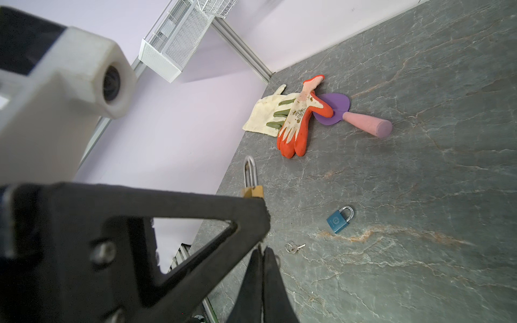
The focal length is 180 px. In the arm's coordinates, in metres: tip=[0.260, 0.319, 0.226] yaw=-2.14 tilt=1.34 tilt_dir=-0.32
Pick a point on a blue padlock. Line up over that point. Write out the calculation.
Blue padlock: pixel (338, 222)
Going straight down, the gripper lands at: (259, 259)
Error right in the image: about -0.037 m (measured parallel to the ground, though from here the point appears right of the landing spot)
Error up in the image: about 0.094 m
Image right, in the arm's axes = (cos(yaw), sin(yaw)) = (cos(-2.14), sin(-2.14)) = (-0.539, -0.842)
Image up, in the arm's axes = (-sin(yaw), cos(yaw)) = (0.842, -0.539)
Move = error right * image right + error up * image up = -0.037 * (-0.539, -0.842) + 0.094 * (0.842, -0.539) = (0.099, -0.020) m
Target = tip + move = (0.260, 0.319) + (0.099, -0.020) = (0.359, 0.299) m
Distance to move = sqrt(0.099^2 + (-0.020)^2) = 0.101 m
Already lined up (within 0.02 m)? 0.101 >= 0.02, so no
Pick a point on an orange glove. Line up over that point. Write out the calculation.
Orange glove: pixel (307, 104)
Going straight down, the gripper lands at: (259, 259)
Error right in the image: about -0.014 m (measured parallel to the ground, though from here the point appears right of the landing spot)
Error up in the image: about 0.350 m
Image right, in the arm's axes = (cos(yaw), sin(yaw)) = (cos(-2.14), sin(-2.14)) = (-0.539, -0.842)
Image up, in the arm's axes = (-sin(yaw), cos(yaw)) = (0.842, -0.539)
Move = error right * image right + error up * image up = -0.014 * (-0.539, -0.842) + 0.350 * (0.842, -0.539) = (0.302, -0.177) m
Target = tip + move = (0.260, 0.319) + (0.302, -0.177) = (0.562, 0.142) m
Distance to move = sqrt(0.302^2 + (-0.177)^2) = 0.350 m
Already lined up (within 0.02 m)? 0.350 >= 0.02, so no
